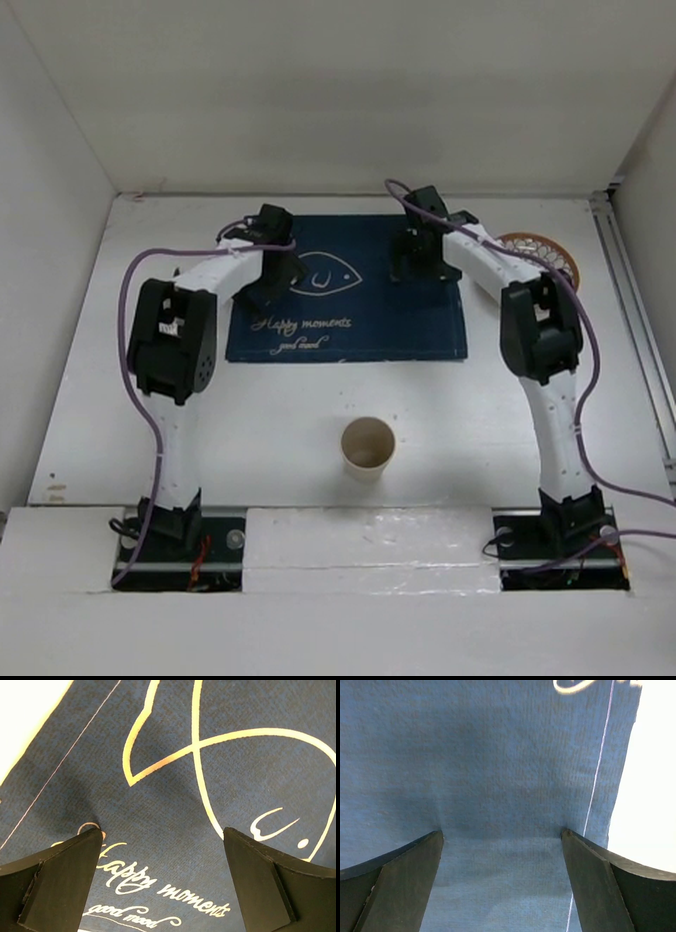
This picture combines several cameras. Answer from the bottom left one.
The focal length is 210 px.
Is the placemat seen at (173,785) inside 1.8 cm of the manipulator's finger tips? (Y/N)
N

